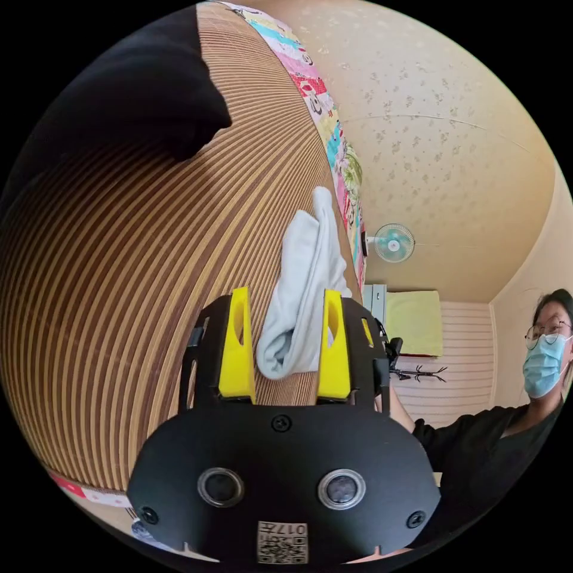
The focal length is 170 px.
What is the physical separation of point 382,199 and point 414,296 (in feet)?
4.51

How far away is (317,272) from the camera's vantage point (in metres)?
0.22

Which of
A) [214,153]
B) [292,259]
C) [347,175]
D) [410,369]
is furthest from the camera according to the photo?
[410,369]

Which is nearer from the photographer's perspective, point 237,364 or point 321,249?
point 237,364

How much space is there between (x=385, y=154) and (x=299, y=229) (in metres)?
1.11

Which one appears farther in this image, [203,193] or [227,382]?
[203,193]

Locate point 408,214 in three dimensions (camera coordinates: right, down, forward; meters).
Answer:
(0.968, -0.638, 1.080)

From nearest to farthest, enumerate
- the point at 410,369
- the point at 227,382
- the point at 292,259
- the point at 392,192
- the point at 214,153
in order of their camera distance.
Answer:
the point at 227,382 < the point at 214,153 < the point at 292,259 < the point at 392,192 < the point at 410,369

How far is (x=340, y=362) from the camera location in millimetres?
73

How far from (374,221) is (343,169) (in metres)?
0.75

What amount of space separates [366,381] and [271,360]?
13.6cm

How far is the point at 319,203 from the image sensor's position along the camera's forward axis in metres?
0.25

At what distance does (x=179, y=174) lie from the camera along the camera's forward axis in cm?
10.0

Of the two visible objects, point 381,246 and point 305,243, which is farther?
point 381,246

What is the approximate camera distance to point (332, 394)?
0.06 m

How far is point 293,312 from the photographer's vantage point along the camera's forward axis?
0.20 meters

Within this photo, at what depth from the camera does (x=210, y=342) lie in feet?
0.26

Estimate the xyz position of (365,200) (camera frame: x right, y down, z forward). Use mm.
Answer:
(588, -714, 1114)

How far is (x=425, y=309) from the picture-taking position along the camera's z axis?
166.6 cm

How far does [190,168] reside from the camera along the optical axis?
0.349 feet

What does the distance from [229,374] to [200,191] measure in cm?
14.6

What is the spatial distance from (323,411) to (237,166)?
21.8 centimetres

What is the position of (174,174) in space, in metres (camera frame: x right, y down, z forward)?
(-0.093, -0.096, 0.096)
